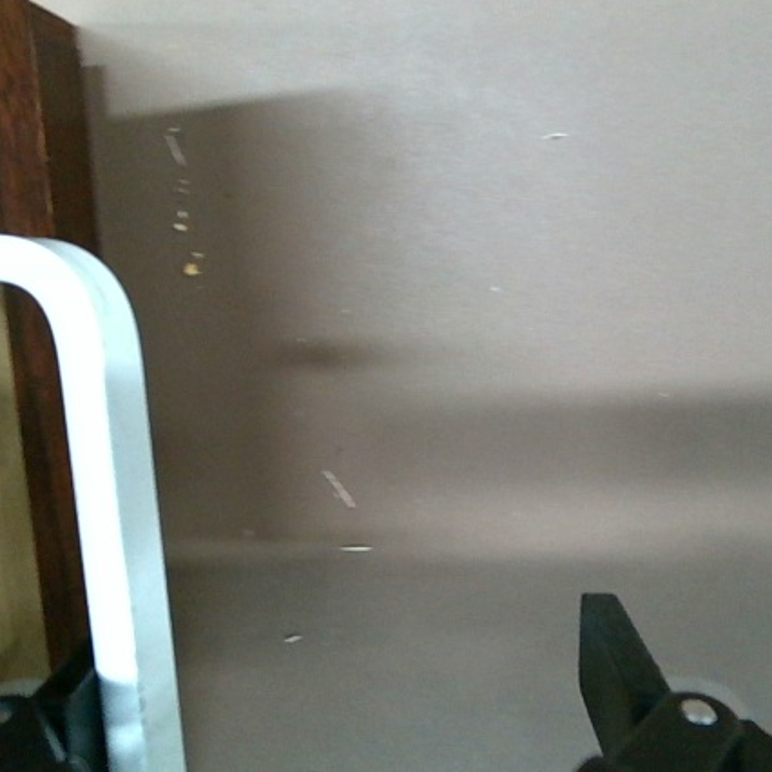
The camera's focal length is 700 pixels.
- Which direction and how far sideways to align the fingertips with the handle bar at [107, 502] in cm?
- Probably 3.8 centimeters left.
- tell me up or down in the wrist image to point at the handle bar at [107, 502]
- Head up to aim at the handle bar at [107, 502].
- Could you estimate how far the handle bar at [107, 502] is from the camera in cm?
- It's roughly 10.9 centimeters from the lens.
